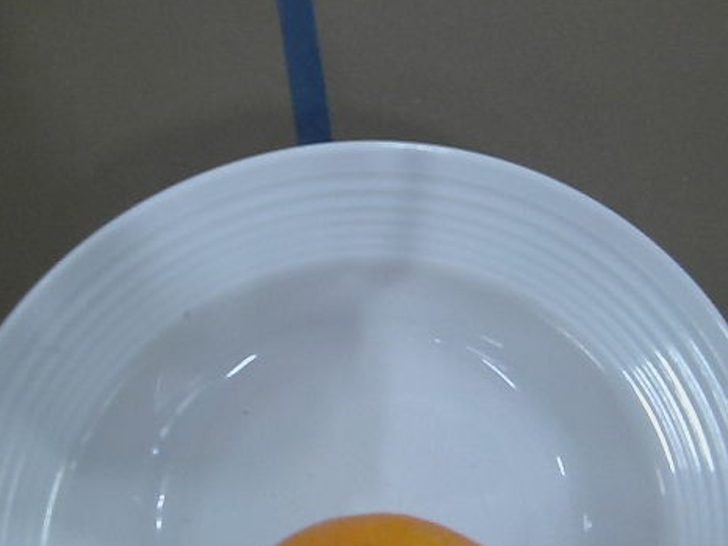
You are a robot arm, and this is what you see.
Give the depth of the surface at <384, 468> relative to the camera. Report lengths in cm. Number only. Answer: 20.3
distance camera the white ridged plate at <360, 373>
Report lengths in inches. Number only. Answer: 7.9
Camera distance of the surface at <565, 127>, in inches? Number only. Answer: 8.4
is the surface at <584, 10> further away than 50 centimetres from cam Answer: No.
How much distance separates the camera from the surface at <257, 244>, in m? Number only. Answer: 0.176
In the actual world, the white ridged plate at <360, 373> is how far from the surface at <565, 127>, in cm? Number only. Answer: 9.2
